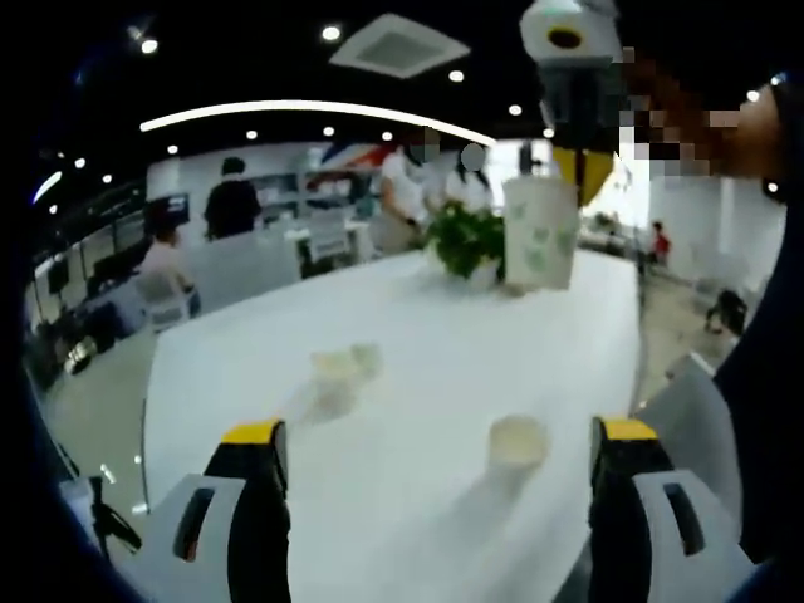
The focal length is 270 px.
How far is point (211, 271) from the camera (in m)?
0.795
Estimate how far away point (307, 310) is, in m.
0.793
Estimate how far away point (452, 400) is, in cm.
44.2
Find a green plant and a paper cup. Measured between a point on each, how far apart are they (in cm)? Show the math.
Green plant: at (467, 239), depth ≈ 76.9 cm
Paper cup: at (543, 219), depth ≈ 17.1 cm
Difference across the image ≈ 14.6 cm
Depth difference = 76.9 - 17.1 = 59.8 cm
Distance = √(difference across the image² + depth difference²) = √(14.6² + 59.8²) = 61.6 cm
